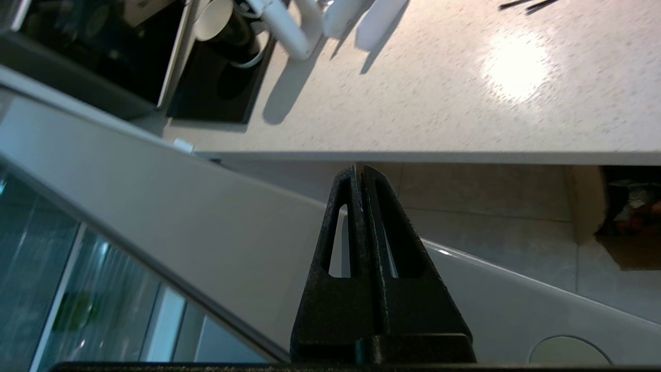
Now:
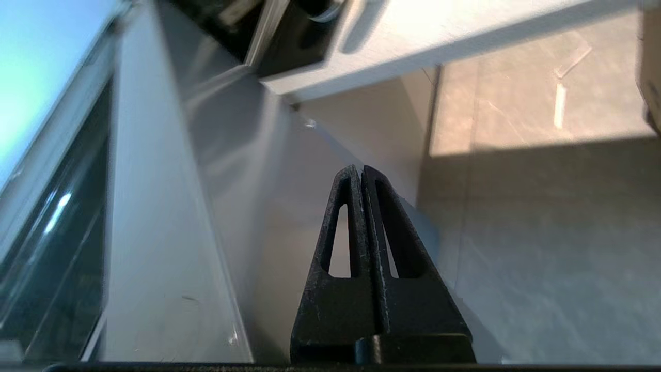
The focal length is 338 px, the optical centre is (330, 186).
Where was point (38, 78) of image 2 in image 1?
out of view
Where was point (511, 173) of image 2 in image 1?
[438, 186]
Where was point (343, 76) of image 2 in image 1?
[265, 152]
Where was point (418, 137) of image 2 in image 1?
hidden
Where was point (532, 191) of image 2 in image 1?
[455, 206]
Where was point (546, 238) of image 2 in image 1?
[463, 252]
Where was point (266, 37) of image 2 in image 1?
[181, 66]
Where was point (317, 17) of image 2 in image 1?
[237, 62]
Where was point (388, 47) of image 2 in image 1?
[312, 132]
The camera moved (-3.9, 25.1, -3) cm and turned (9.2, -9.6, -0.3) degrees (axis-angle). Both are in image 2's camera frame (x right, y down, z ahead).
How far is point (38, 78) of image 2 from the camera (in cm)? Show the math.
Same point in image 1: out of view, so can't triangulate
Estimated depth ≈ 37.9 cm
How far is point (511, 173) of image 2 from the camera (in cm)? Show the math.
Same point in image 1: (438, 186)
Lens distortion: small
Corrected for the turn = (438, 186) rotated by (-9.2, 9.6, 0.3) degrees = (507, 244)
Disparity in y = 244 - 173 = 71 px
Pixels from centre = 244 - 186 = 58 px
Depth = (focal length × move down - pixels from centre × move ahead) / disparity = (338 × 25.1 - 58 × (-3)) / 71 = (8483.8 - (-174)) / 71 = 8657.8 / 71 = 121.9 cm
